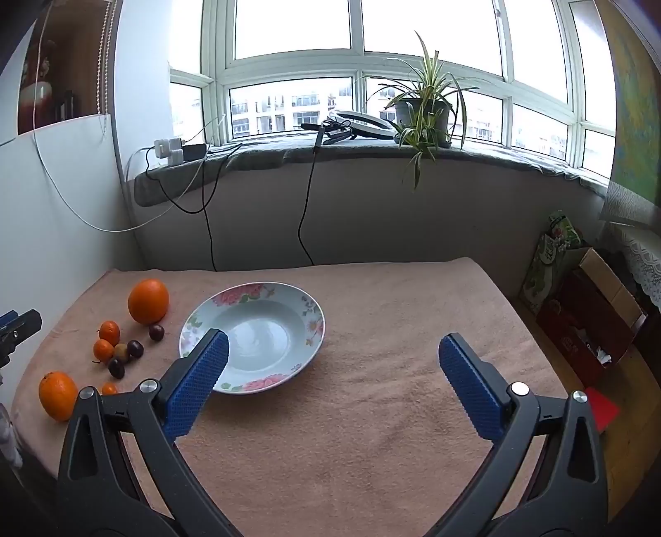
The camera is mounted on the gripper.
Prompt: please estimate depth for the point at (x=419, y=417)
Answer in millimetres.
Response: 198 millimetres

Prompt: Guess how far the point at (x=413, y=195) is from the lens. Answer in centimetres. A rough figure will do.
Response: 53 centimetres

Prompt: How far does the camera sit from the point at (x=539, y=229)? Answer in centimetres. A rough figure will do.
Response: 57 centimetres

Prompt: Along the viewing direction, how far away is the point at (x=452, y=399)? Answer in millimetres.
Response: 208 millimetres

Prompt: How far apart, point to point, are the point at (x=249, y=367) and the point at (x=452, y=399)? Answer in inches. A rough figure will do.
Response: 9 inches

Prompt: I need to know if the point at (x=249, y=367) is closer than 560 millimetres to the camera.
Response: yes

